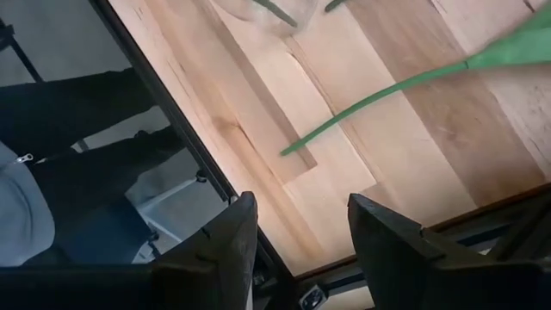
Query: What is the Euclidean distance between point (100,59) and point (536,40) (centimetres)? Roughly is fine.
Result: 169 centimetres
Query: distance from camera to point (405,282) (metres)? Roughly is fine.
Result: 0.07 metres
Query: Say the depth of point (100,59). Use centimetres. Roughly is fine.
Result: 140 centimetres
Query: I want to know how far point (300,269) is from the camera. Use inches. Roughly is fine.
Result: 11 inches
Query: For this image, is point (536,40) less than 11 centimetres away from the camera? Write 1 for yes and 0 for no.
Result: 0
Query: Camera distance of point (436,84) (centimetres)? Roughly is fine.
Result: 19 centimetres
